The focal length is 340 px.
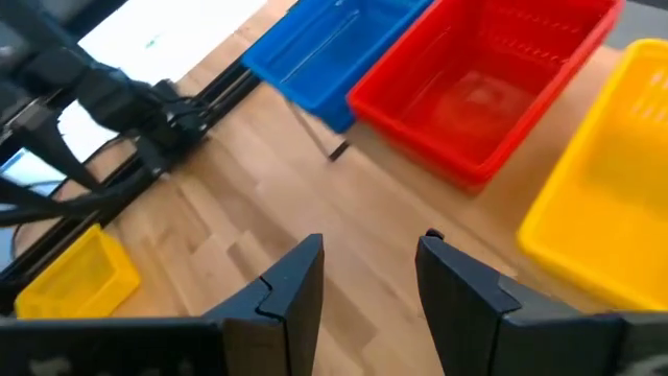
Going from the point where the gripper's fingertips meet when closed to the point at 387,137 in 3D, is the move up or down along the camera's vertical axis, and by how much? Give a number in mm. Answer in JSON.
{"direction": "up", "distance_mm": 58}

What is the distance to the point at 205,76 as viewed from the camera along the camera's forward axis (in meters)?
0.663

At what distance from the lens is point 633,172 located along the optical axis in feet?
0.746

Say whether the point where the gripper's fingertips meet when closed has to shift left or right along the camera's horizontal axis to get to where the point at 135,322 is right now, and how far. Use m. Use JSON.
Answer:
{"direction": "left", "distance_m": 0.032}

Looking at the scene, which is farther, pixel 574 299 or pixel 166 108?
pixel 166 108

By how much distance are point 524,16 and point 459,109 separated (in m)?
0.082

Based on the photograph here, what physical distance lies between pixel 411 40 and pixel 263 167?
321 mm

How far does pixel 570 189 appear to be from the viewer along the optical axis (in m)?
0.233

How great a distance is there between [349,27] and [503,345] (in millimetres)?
378

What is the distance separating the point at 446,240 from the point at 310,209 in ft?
0.597

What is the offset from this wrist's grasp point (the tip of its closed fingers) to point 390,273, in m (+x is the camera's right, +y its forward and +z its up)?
(0.049, 0.288, -0.080)

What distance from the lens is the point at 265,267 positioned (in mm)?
449

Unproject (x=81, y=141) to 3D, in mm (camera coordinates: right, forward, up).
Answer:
(-534, 695, 98)

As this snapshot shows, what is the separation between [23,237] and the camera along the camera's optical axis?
60.9 centimetres

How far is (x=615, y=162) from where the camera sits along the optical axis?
234mm

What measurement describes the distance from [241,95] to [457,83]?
16.54 inches

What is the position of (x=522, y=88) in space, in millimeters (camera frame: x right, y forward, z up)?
(150, 278, 83)

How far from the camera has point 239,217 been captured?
0.498 meters

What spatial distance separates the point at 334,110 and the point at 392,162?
6.7 cm

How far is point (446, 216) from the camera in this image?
0.265 m

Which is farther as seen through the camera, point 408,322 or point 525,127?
point 408,322

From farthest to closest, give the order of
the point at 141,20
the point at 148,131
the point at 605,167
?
the point at 141,20, the point at 148,131, the point at 605,167

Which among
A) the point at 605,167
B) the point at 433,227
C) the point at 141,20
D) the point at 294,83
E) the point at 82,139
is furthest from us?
the point at 141,20

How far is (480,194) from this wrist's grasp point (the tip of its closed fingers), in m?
0.177

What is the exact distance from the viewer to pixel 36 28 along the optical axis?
27.8cm

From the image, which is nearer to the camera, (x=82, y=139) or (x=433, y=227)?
(x=433, y=227)

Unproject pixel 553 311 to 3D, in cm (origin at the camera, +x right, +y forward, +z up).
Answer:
(3.8, 6.1, -2.2)
